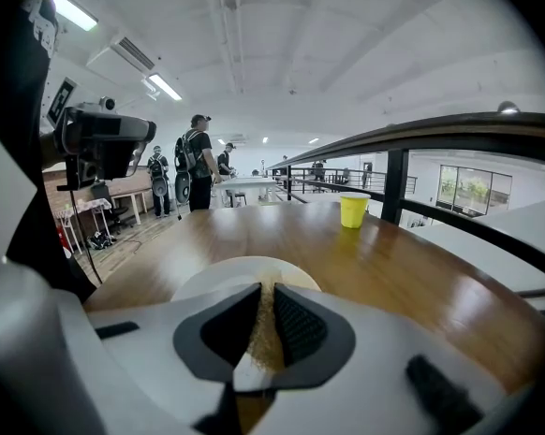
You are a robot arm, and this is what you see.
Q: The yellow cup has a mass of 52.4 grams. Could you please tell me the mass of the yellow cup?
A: The yellow cup has a mass of 52.4 grams.
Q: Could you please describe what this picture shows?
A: A gripper reaches over a white plate on a wooden table with a yellow cup near a dark railing, while people stand in the background of a large white-ceilinged room.
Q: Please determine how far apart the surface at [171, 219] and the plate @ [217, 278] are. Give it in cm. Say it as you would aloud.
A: three hundred twenty-five centimetres
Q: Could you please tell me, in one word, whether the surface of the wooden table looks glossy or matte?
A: Glossy
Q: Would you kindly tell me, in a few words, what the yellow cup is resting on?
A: The wooden table
